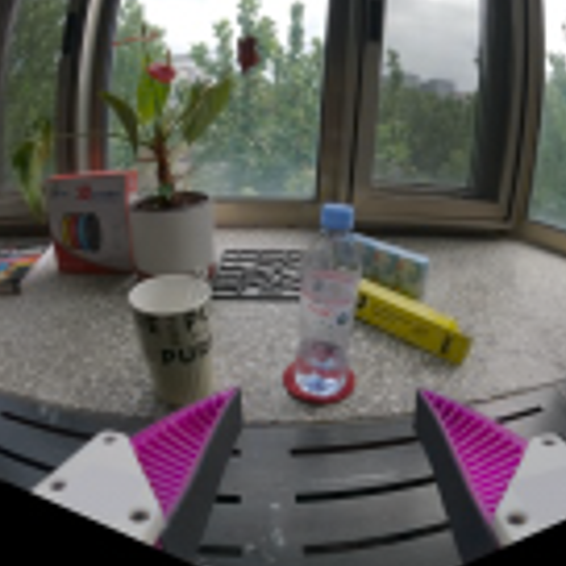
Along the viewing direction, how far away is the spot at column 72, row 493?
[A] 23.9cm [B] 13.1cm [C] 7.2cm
[C]
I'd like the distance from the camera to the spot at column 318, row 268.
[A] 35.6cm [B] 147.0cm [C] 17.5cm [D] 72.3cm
[A]
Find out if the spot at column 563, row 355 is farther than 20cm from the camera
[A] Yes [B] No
[A]
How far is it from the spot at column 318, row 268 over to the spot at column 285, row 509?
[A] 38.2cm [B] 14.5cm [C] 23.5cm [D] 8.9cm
[C]
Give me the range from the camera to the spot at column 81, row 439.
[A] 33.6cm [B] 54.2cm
[A]
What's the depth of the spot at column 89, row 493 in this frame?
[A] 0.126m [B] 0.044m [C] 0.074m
[C]
